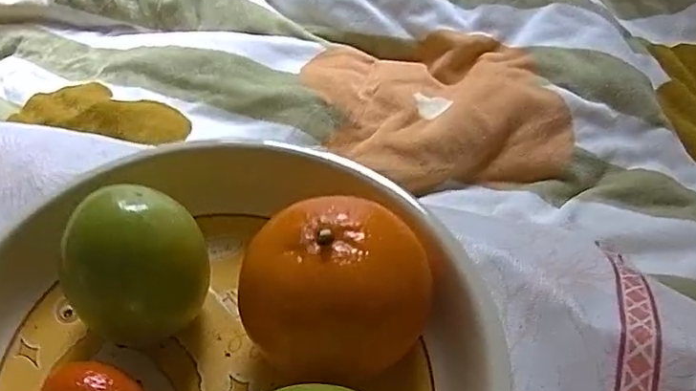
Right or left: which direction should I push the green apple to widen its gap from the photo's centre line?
Left
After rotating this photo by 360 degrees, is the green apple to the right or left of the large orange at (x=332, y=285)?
Left
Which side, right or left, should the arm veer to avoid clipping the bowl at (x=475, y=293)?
Left
